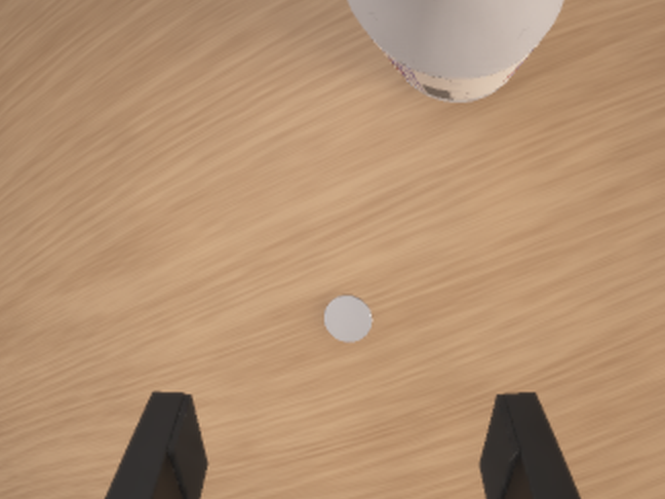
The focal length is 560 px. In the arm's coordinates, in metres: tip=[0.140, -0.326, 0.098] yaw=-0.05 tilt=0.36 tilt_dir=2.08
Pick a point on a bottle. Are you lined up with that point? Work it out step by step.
Bottle: pixel (454, 19)
Spot straight below the gripper: (401, 289)
Gap right in the image: about 0.019 m
Gap up in the image: about 0.082 m
Image right, in the arm's axes = (cos(yaw), sin(yaw)) = (cos(-0.05), sin(-0.05)) = (0.999, -0.050)
Image up, in the arm's axes = (-sin(yaw), cos(yaw)) = (0.050, 0.999)
Move = gap right * image right + gap up * image up = 0.019 * (0.999, -0.050) + 0.082 * (0.050, 0.999) = (0.023, 0.081) m
Goal = tip + move = (0.140, -0.326) + (0.023, 0.081) = (0.163, -0.245) m
Length of the move = sqrt(0.023^2 + 0.081^2) = 0.084 m
Lined up (within 0.02 m)? 0.084 >= 0.02, so no
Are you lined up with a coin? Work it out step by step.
Coin: pixel (347, 319)
Spot straight below the gripper: (401, 289)
Gap right in the image: about -0.021 m
Gap up in the image: about -0.013 m
Image right, in the arm's axes = (cos(yaw), sin(yaw)) = (cos(-0.05), sin(-0.05)) = (0.999, -0.050)
Image up, in the arm's axes = (-sin(yaw), cos(yaw)) = (0.050, 0.999)
Move = gap right * image right + gap up * image up = -0.021 * (0.999, -0.050) + (-0.013) * (0.050, 0.999) = (-0.022, -0.012) m
Goal = tip + move = (0.140, -0.326) + (-0.022, -0.012) = (0.118, -0.338) m
Length of the move = sqrt((-0.022)^2 + (-0.012)^2) = 0.025 m
Lined up (within 0.02 m)? 0.025 >= 0.02, so no
